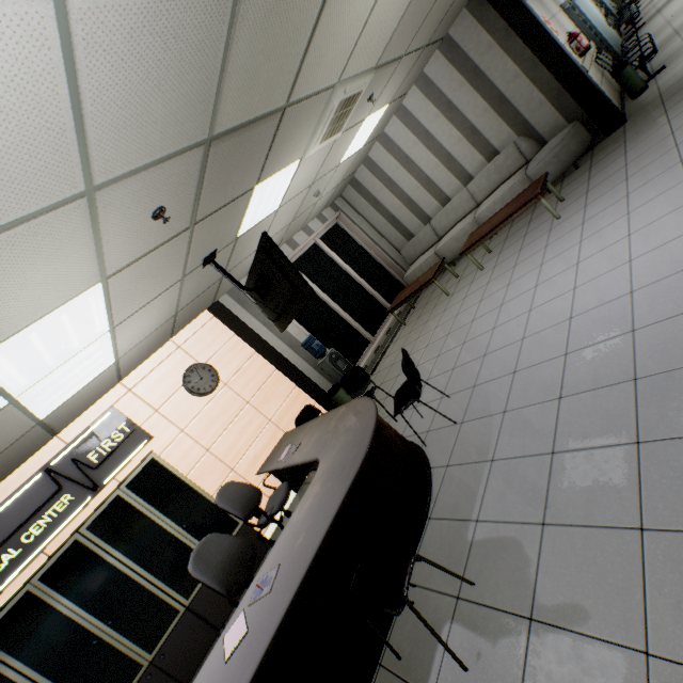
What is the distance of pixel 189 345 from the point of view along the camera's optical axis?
5.90m

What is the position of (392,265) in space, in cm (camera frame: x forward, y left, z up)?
(931, -138, 208)

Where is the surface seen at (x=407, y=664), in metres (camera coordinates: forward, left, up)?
(2.10, -0.40, -1.98)

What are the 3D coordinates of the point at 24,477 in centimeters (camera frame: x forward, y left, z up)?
(431, 401, -172)

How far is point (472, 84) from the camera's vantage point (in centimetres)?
639

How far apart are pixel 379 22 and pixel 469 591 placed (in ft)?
16.6

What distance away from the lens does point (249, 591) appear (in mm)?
2670

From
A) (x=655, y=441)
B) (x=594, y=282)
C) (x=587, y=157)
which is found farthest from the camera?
(x=587, y=157)

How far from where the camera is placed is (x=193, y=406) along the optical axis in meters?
5.57

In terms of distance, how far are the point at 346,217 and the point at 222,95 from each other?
6.99m

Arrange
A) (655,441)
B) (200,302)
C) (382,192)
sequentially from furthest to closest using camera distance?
1. (382,192)
2. (200,302)
3. (655,441)

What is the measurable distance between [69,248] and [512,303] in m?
4.50

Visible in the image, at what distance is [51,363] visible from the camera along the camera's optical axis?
309 cm

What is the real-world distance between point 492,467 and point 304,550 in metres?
1.54

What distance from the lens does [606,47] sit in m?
8.69

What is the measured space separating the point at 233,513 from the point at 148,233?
3.40 metres

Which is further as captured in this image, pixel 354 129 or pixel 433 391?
pixel 354 129

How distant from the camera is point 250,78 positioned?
8.09 ft

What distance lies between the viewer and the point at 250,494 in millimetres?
4586

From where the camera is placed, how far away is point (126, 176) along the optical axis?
219cm

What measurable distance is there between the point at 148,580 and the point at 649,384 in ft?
17.7

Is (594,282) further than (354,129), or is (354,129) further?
(354,129)

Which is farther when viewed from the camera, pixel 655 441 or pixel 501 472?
pixel 501 472
